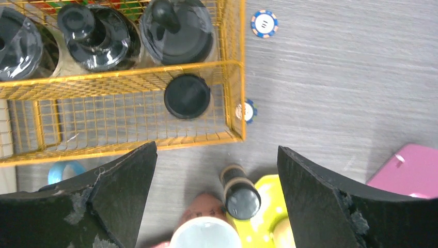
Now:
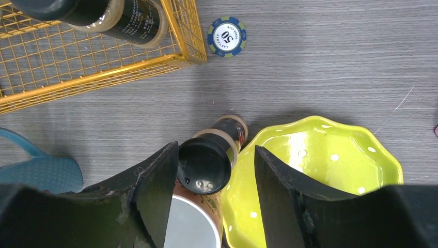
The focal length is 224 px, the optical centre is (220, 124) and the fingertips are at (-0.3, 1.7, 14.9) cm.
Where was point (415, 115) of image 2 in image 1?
[355, 174]
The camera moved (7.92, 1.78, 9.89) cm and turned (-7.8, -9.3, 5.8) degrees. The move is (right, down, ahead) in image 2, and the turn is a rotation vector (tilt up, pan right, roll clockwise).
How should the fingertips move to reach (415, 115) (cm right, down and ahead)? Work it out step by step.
Match in image 1: (355, 174)
Lens distortion: small
With the camera's turn undone = (355, 174) rotated by (7.8, 9.3, -5.8) degrees = (411, 130)
Shift in y = 130 - 115 = 15 px
Pixels from centre = 130 - 124 = 6 px
Depth = (focal length * move down - pixels from centre * move ahead) / shift = (224 * 1.78 - 6 * 9.89) / 15 = (398.72 - 59.34) / 15 = 339.38 / 15 = 22.6 cm
Right of the camera: about 20.0 cm
Down from the camera: about -0.9 cm
Offset = (right, down, depth) - fingertips = (20.0, -0.9, 22.6) - (-0.3, 1.7, 14.9) = (20.3, -2.6, 7.7) cm
Would closing now pinch that exact spot? no
